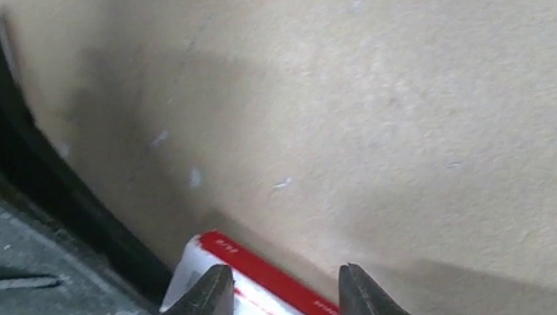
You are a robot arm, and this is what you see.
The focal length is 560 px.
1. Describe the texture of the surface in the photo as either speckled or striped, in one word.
Speckled
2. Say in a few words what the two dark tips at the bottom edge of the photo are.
The gripper's fingertips
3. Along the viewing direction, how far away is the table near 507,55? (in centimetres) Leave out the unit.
14.8
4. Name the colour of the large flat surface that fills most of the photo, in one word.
Beige
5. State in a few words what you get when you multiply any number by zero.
Always zero
